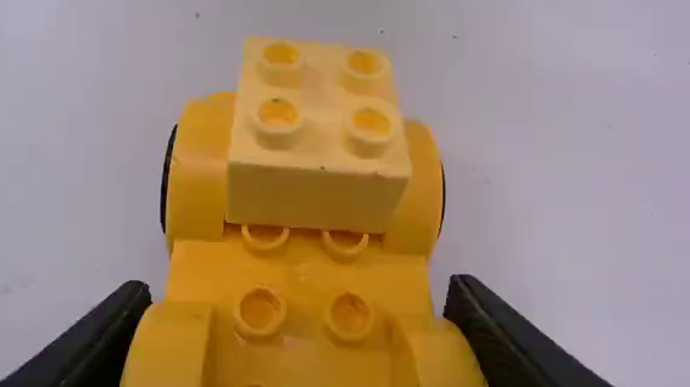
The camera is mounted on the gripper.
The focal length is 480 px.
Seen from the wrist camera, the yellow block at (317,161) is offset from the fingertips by 2 millimetres right.
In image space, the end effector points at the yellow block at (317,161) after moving up.
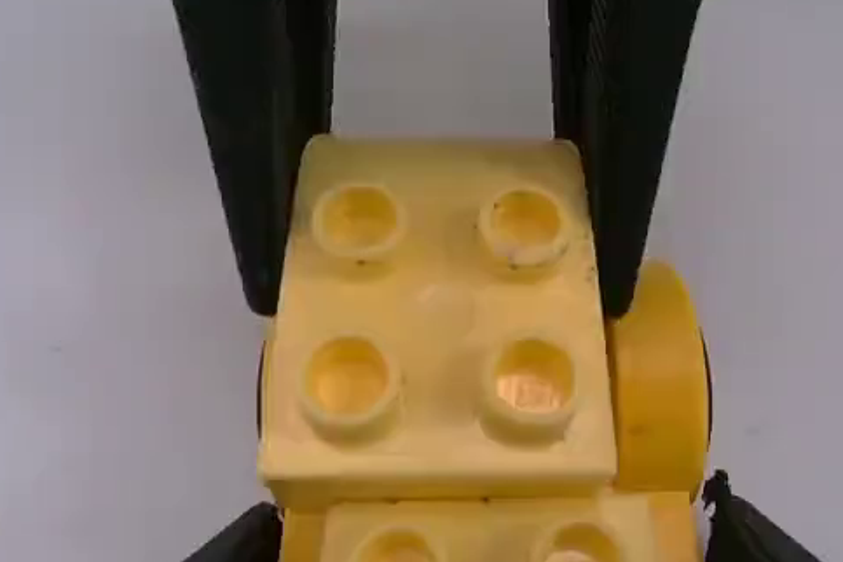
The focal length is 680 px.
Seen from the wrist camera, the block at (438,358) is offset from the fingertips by 6 millimetres left.
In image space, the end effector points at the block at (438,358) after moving up.
